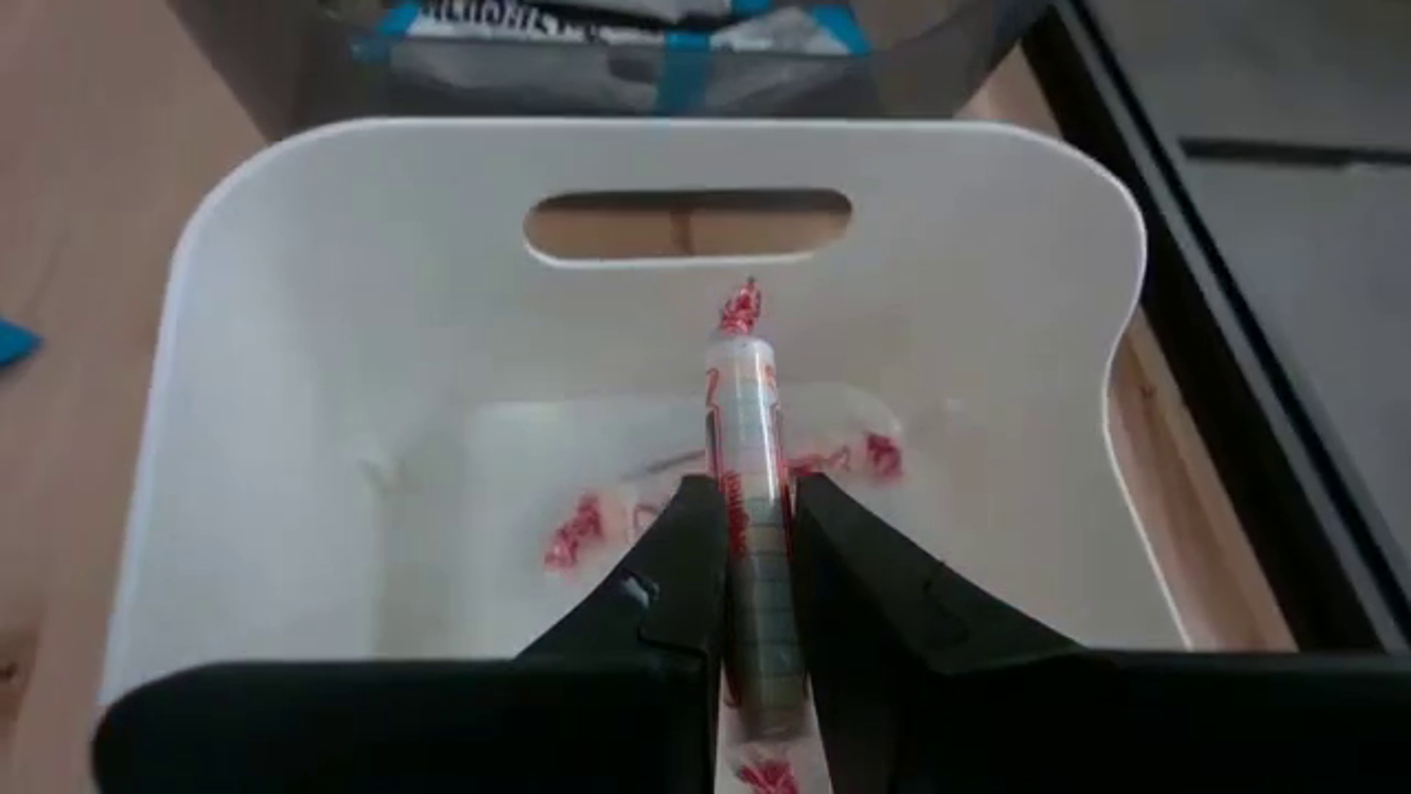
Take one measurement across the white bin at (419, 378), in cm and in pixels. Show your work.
Actual span ≈ 13.5 cm
Edges: (149, 416), (1106, 365)
Span in pixels = √((1106 - 149)² + (416 - 365)²) = 958 px
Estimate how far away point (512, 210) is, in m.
0.111
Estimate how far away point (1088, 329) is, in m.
0.121
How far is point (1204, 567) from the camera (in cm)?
17.8
